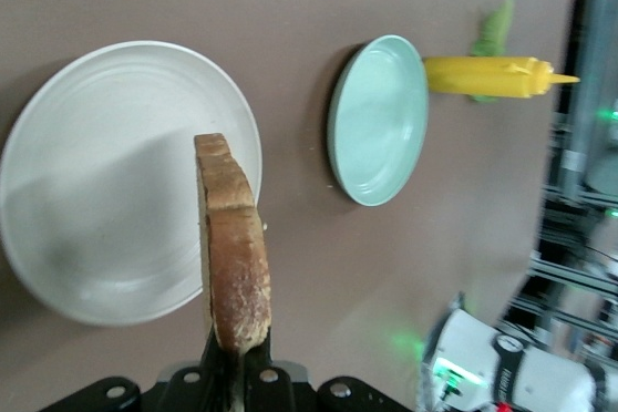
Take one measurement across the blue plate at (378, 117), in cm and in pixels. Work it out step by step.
Physical size ~ 19.4 cm
Edges: (377, 39), (377, 204)
Size in the image = 204 - 39 = 165 px
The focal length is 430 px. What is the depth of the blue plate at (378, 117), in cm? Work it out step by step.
Distance from the camera = focal length * physical size / size in the image = 430 * 19.4 / 165 = 50.6 cm
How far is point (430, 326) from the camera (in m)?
0.824
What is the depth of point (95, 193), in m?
0.278
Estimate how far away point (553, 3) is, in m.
0.991
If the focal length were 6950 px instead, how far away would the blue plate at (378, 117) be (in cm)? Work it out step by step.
Distance from the camera = focal length * physical size / size in the image = 6950 * 19.4 / 165 = 817.2 cm
